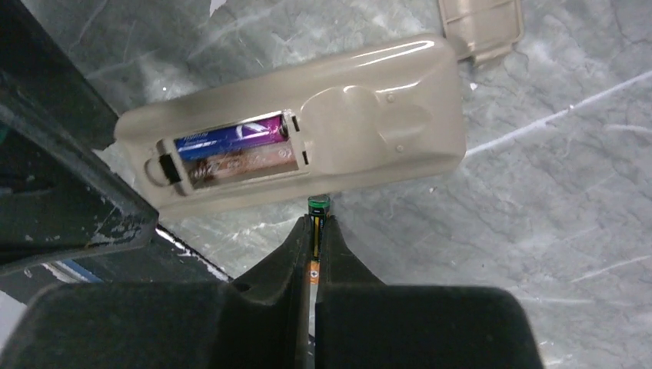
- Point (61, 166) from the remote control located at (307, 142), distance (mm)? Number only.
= 68
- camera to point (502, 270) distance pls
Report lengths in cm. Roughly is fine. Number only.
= 15
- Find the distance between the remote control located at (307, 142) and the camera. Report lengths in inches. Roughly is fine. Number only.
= 5
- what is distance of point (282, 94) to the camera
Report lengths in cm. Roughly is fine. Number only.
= 11
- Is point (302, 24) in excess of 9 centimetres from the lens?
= yes
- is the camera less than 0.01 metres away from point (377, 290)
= no
